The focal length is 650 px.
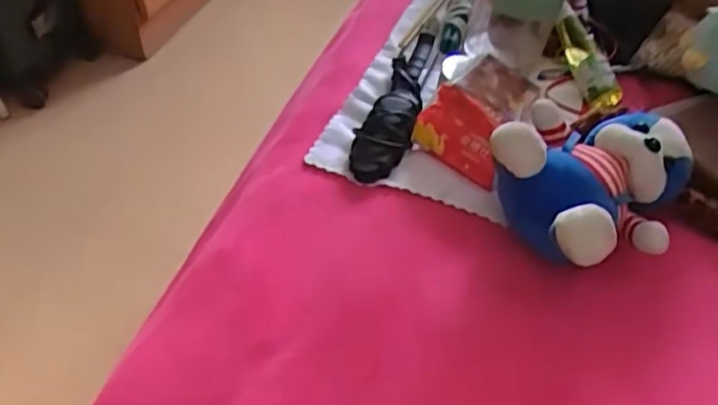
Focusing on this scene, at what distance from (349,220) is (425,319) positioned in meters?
0.144

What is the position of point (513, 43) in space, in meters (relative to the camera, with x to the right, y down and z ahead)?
(0.209, -0.215, 0.883)

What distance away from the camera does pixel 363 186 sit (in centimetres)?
74.4

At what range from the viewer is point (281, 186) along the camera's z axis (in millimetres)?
747

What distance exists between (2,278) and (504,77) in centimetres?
163.1

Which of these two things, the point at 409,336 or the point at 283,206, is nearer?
the point at 409,336

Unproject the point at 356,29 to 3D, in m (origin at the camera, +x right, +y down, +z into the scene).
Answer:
(-0.005, -0.270, 1.026)

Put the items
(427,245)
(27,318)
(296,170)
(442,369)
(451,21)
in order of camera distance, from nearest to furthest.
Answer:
(442,369) → (427,245) → (296,170) → (451,21) → (27,318)

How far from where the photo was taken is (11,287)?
1.883 meters

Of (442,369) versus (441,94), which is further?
(441,94)

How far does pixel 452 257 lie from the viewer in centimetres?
66.7

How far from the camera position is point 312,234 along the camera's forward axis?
0.688 meters

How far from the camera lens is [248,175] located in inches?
30.72

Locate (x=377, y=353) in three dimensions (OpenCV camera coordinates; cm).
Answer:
(1.7, 13.9, 60.3)

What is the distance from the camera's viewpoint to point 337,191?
73.9 centimetres

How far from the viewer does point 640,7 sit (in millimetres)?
870

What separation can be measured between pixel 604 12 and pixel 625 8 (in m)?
0.036

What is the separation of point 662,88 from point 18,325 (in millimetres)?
1795

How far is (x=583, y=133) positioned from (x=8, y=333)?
180.3 cm

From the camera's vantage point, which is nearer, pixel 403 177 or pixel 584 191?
pixel 584 191

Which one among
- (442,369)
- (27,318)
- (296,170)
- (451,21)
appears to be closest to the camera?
(442,369)

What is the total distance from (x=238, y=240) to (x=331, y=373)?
0.186 meters

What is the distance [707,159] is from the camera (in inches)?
28.46
